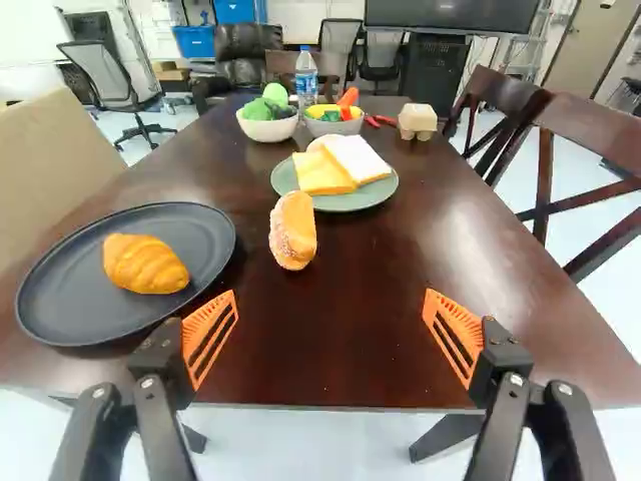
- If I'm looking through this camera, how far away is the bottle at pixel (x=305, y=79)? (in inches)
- Approx. 24.2 in.
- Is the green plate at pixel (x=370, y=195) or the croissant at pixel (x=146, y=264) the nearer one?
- The croissant.
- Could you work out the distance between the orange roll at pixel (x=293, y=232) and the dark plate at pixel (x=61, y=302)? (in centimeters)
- Approx. 28.6 cm.
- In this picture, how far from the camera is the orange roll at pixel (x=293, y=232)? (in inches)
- Approx. 11.6 in.
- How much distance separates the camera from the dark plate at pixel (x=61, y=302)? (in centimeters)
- Approx. 27.4 cm.
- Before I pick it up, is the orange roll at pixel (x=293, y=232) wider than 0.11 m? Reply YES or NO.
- NO.
